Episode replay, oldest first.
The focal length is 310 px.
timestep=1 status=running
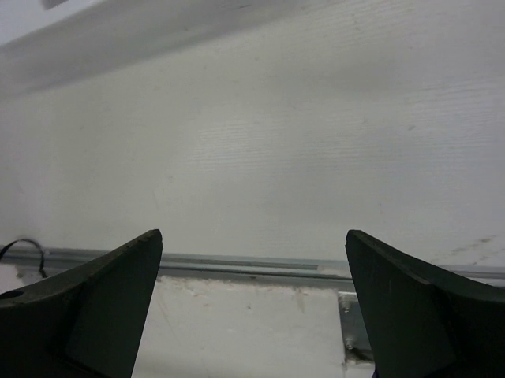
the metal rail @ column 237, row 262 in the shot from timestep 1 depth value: 15.8 in.
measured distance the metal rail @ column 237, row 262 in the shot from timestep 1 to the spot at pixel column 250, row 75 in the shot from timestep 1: 9.1 in.
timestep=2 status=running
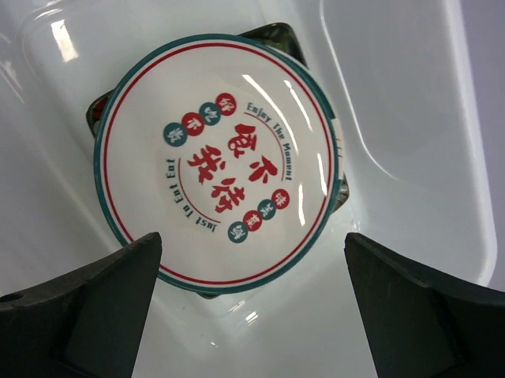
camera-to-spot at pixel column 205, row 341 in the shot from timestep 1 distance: 19.5 in.
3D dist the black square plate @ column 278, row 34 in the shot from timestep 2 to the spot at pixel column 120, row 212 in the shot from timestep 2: 7.9 in.
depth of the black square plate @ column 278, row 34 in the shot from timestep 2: 10.7 in.
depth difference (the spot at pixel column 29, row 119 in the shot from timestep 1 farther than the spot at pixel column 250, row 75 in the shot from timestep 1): 4.8 in.
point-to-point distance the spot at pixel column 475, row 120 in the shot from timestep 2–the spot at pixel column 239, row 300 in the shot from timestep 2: 10.8 in.
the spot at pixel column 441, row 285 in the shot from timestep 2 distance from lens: 3.2 in.
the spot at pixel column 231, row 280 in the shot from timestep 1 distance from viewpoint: 16.4 in.
